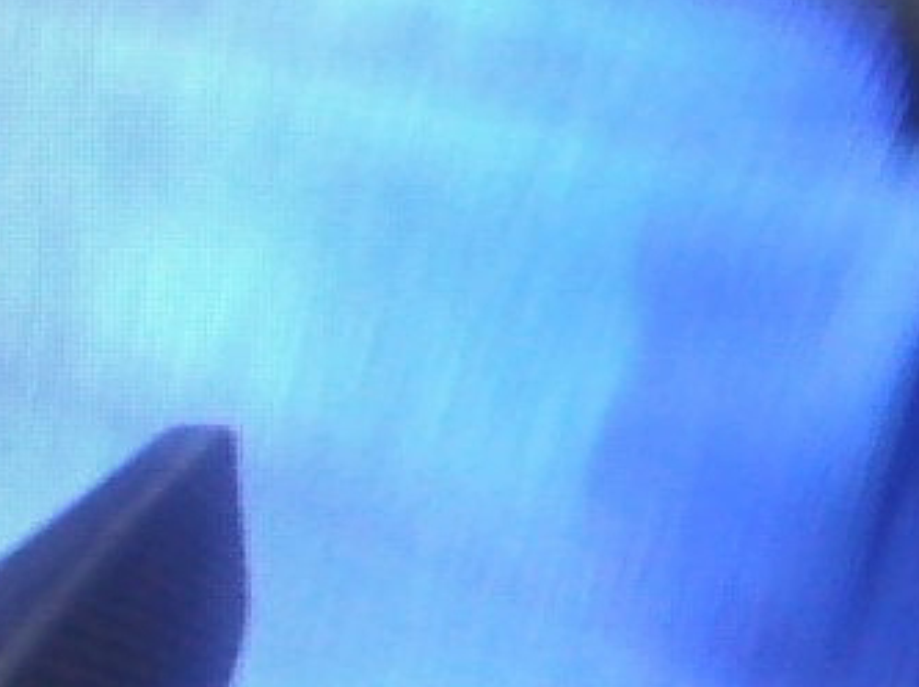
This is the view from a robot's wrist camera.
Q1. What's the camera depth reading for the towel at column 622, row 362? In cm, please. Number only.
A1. 16.5

